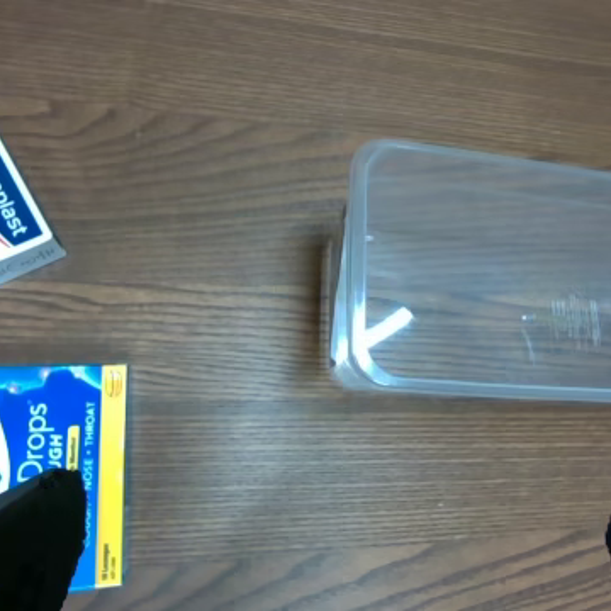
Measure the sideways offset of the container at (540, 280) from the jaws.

14.6 cm to the right

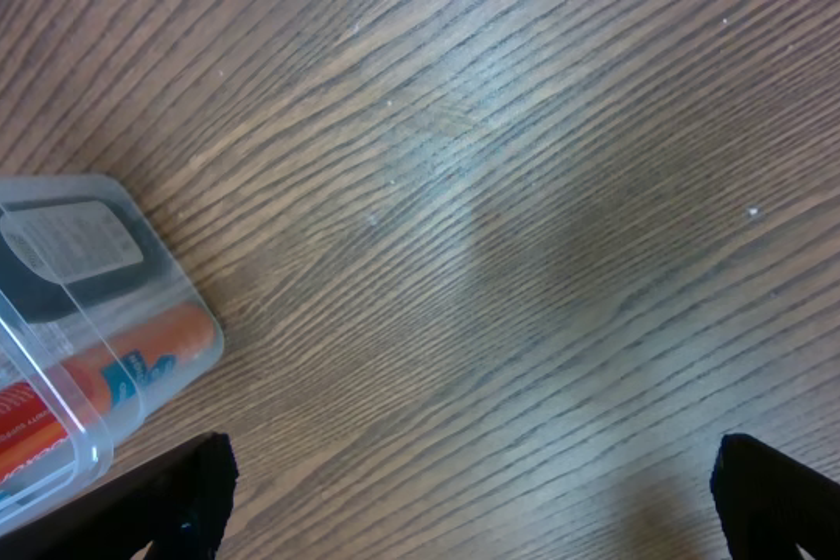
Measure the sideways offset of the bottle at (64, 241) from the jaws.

16.8 cm to the left

